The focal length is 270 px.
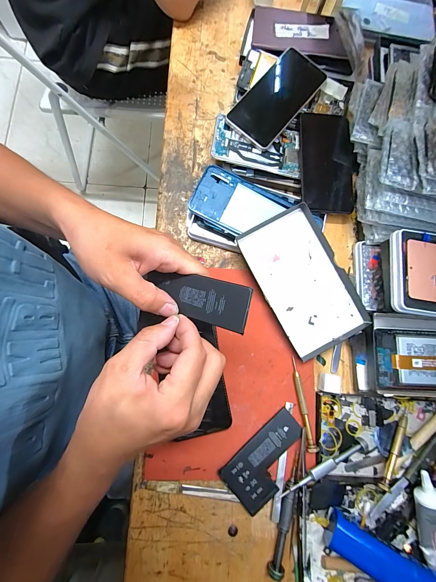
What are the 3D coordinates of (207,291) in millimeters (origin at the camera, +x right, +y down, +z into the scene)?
(-9, 1, 231)

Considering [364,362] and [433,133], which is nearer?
[433,133]

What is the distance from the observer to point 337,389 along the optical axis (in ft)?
1.077

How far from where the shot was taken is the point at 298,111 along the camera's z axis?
389mm

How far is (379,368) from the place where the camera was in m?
0.328

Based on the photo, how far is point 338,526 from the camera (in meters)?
0.285

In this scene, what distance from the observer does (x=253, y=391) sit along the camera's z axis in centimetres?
33.3

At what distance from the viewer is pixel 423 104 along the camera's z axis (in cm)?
30.2

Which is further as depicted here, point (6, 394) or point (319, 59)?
point (319, 59)

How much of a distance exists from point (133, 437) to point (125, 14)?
79.7 cm

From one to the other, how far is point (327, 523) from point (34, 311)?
15.87 inches

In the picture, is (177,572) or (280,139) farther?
(280,139)

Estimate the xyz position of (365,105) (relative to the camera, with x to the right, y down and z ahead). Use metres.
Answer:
(0.201, -0.251, 0.362)

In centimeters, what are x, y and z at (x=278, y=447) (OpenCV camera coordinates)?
(7.2, 18.5, 31.5)

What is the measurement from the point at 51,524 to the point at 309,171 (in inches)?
18.58

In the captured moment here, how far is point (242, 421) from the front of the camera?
324mm

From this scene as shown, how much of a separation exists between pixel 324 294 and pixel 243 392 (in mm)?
164

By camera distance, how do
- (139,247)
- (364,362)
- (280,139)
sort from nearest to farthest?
(139,247)
(364,362)
(280,139)

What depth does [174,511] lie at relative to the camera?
0.995 ft

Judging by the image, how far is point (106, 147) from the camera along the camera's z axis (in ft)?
3.779

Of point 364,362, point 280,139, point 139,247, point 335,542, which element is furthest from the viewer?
point 280,139

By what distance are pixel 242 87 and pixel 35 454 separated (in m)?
0.542

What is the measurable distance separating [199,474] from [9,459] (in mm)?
192
